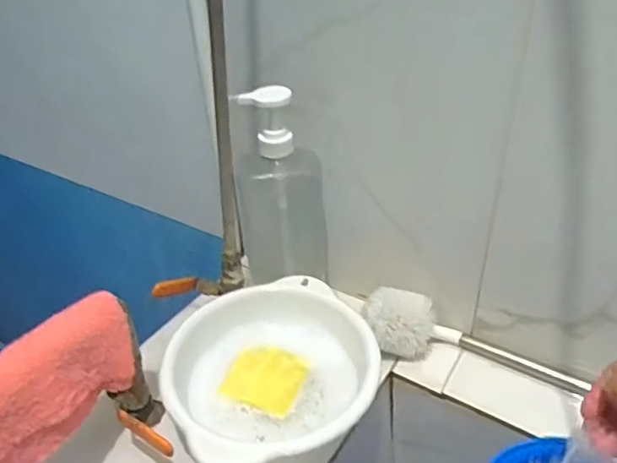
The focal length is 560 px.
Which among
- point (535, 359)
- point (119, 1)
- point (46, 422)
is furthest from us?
point (119, 1)

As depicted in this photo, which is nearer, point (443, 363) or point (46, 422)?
point (46, 422)

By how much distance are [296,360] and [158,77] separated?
2.244ft

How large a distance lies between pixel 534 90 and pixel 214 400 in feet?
1.36

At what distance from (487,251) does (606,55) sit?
219 millimetres

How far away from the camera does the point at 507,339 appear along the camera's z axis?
610 millimetres

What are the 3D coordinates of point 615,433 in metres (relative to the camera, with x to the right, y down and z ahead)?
(0.204, 0.134, 0.374)

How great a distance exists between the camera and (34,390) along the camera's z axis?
0.43 m

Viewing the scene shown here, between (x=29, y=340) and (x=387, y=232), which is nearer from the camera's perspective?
(x=29, y=340)

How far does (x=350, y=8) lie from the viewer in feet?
1.79

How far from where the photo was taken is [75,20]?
909mm

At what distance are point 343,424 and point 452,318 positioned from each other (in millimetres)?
220

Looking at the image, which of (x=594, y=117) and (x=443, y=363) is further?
(x=443, y=363)

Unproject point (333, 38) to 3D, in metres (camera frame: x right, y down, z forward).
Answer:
(0.025, -0.191, 0.558)

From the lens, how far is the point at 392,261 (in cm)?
65.4

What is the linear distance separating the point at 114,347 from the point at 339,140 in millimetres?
300

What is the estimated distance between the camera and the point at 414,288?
654 millimetres

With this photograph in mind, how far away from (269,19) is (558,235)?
0.36 metres

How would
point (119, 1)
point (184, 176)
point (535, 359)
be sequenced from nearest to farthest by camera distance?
point (535, 359) → point (119, 1) → point (184, 176)

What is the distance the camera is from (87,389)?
18.54 inches

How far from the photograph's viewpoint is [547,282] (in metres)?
0.55

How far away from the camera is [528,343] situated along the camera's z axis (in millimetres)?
596

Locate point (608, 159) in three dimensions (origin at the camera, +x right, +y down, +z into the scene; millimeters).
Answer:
(245, -59, 462)
